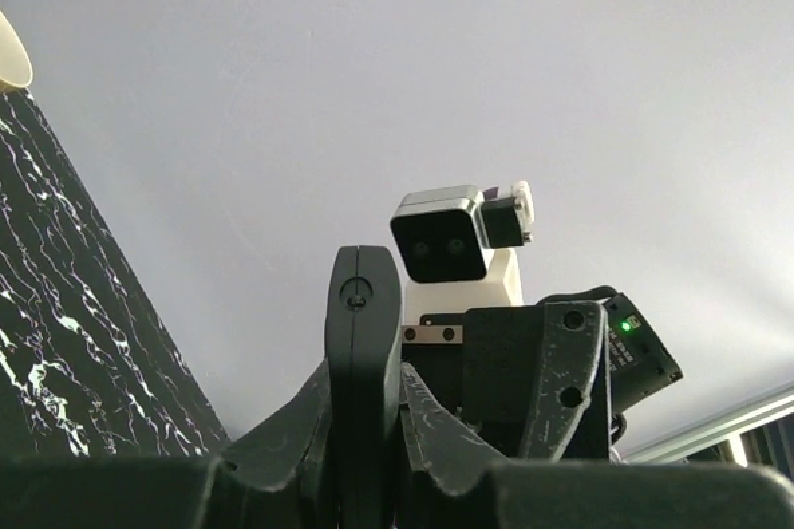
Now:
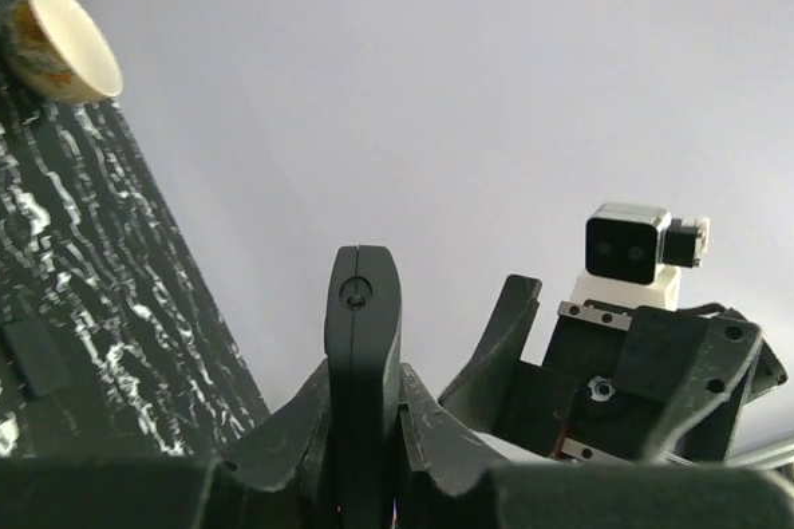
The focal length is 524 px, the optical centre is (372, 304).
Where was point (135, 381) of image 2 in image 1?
[63, 401]
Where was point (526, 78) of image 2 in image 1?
[469, 67]
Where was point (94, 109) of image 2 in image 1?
[4, 101]
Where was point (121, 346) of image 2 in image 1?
[44, 364]
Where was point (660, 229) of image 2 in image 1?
moved
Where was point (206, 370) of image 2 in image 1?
[145, 382]
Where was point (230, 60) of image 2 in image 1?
[158, 48]
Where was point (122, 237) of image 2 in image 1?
[42, 243]
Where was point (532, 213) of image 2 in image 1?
hidden
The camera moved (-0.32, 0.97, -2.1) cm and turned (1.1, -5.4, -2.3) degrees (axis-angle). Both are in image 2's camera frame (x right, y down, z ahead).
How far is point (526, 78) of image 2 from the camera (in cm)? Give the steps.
Same point in image 1: (469, 67)
Lens distortion: small
Corrected for the turn = (469, 67) rotated by (-1.1, 5.4, 2.3) degrees = (530, 79)
Parallax in x = 530 − 526 = 4 px, too small to triangulate
Estimated depth ≈ 69.9 cm
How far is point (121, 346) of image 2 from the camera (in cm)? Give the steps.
Same point in image 1: (44, 364)
Lens distortion: small
Corrected for the turn = (44, 364) rotated by (-1.1, 5.4, 2.3) degrees = (106, 359)
Parallax in x = 106 − 121 = -15 px
Pixels from centre = 106 − 372 = -266 px
Depth = (focal length × move right − pixels from centre × move ahead) ÷ parallax = (524 × (-0.32) − (-266) × (-2.1)) ÷ (-15) = (-167.68 − 558.6) ÷ (-15) = -726.28 ÷ (-15) = 48.4 cm
